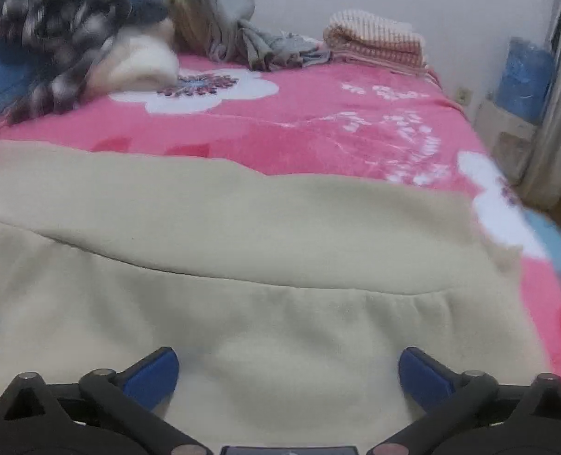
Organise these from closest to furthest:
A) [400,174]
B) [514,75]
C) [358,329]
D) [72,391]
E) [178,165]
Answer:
[72,391], [358,329], [178,165], [400,174], [514,75]

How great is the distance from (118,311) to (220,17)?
65.1 cm

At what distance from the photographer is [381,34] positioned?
0.68 meters

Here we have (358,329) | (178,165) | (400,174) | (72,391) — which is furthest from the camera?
(400,174)

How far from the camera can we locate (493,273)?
164mm

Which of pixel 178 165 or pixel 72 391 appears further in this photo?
pixel 178 165

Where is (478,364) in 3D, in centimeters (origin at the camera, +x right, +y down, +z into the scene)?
(8.6, 5.7, 12.2)

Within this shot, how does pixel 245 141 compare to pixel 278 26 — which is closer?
pixel 245 141

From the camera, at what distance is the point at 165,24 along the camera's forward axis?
59.5 centimetres

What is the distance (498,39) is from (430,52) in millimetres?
387

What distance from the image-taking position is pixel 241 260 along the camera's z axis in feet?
0.54

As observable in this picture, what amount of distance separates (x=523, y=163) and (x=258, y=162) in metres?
1.74

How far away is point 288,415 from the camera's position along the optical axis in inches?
4.70

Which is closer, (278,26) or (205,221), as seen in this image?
(205,221)

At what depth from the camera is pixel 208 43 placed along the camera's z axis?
651mm

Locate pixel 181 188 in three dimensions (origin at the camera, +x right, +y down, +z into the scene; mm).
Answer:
(-60, -24, 205)

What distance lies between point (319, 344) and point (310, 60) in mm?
669

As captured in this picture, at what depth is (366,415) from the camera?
112 mm

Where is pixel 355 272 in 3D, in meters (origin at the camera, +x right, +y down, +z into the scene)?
(0.036, 0.021, 0.163)

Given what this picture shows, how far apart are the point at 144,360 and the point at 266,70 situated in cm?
58.3

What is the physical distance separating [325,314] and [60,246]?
144 millimetres

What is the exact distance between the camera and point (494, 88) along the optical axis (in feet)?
4.85

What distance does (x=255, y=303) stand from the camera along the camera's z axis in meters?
0.15
